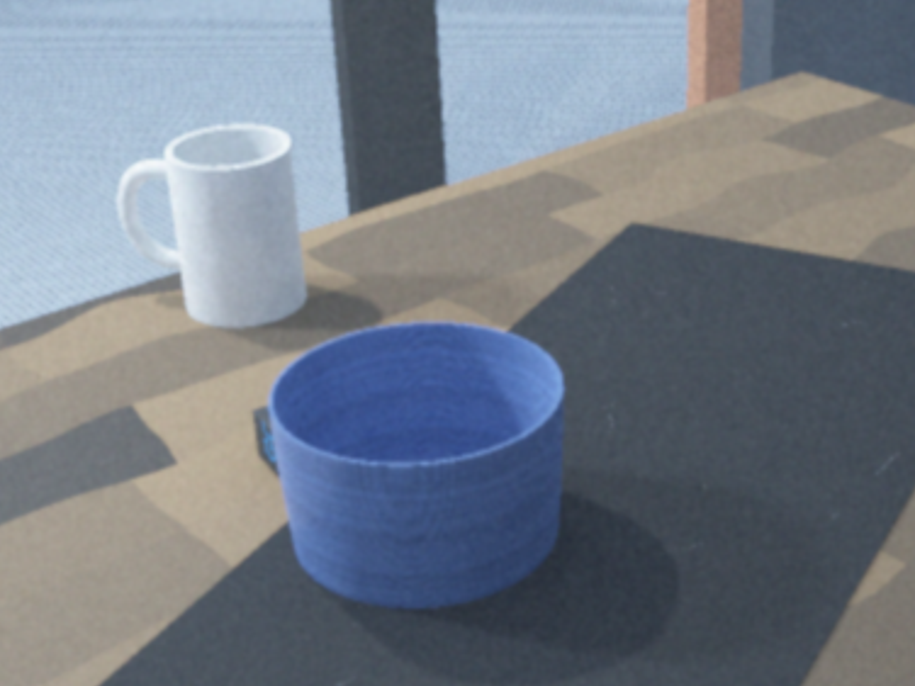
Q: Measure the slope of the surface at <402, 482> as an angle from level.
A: about 89 degrees
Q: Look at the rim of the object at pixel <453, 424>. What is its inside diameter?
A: about 0.118 m
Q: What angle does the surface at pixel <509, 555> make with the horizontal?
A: about 85 degrees
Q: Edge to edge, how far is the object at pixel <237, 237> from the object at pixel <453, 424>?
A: about 0.166 m
